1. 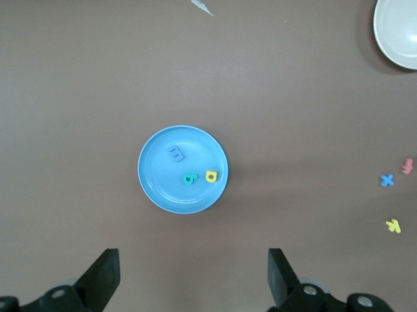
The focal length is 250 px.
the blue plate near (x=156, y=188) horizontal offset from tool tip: 11.2 cm left
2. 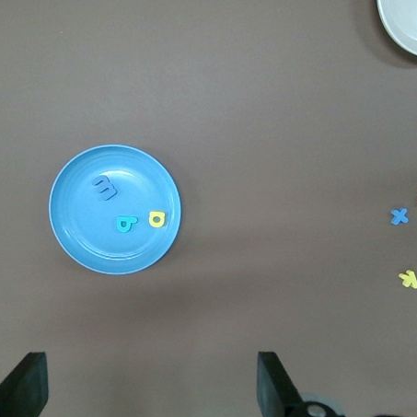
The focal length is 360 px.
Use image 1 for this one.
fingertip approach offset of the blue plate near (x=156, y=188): 40.5 cm
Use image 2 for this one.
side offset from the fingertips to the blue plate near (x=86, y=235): 13.1 cm left
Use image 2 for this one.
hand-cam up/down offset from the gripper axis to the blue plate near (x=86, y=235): 1.1 cm up
